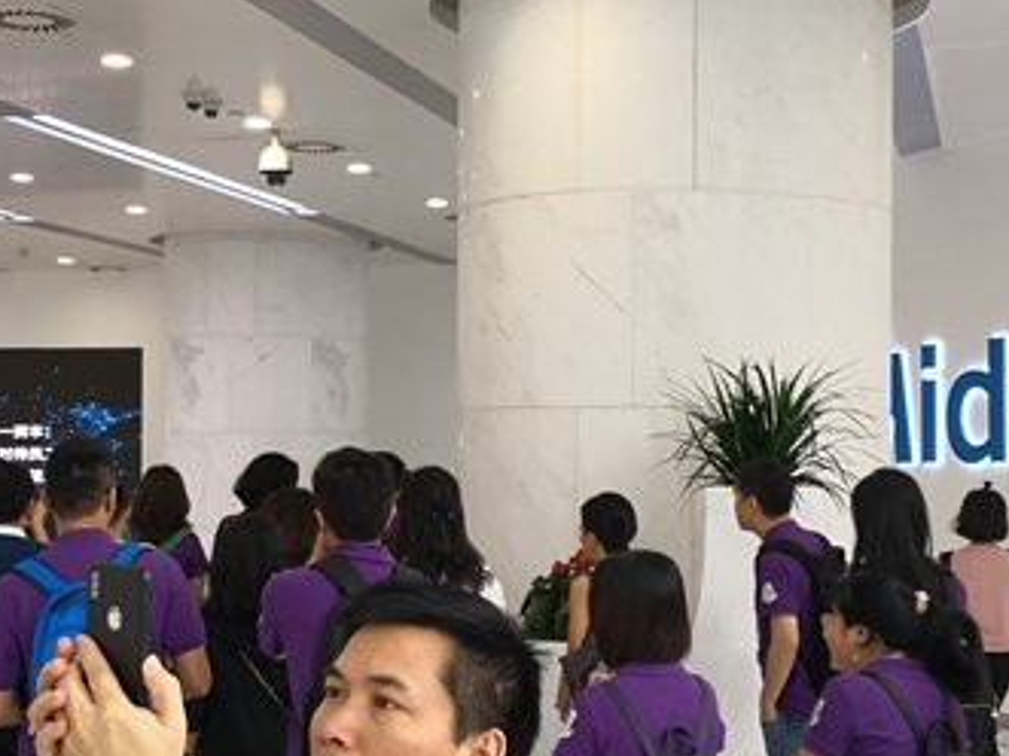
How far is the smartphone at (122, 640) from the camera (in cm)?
148.2
